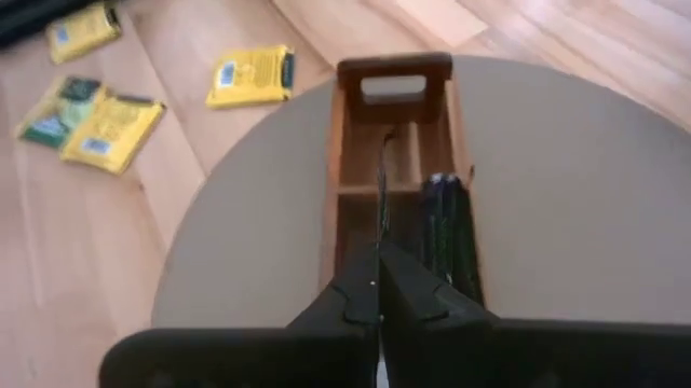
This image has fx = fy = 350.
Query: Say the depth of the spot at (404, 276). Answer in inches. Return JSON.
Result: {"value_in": 3.1}
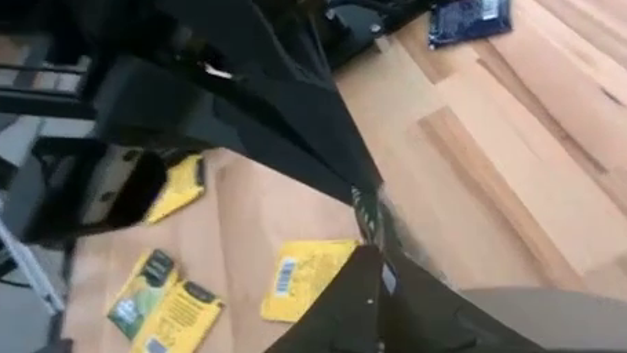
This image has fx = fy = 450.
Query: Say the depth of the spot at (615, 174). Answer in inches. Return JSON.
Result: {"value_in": 10.5}
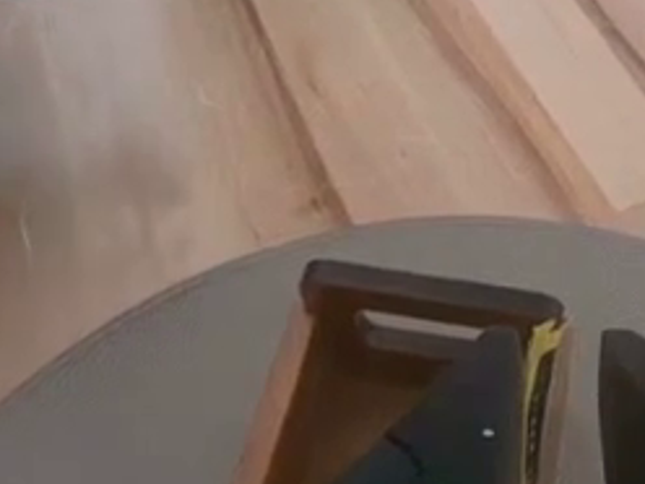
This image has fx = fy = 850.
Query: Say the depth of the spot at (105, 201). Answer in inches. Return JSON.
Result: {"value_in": 13.3}
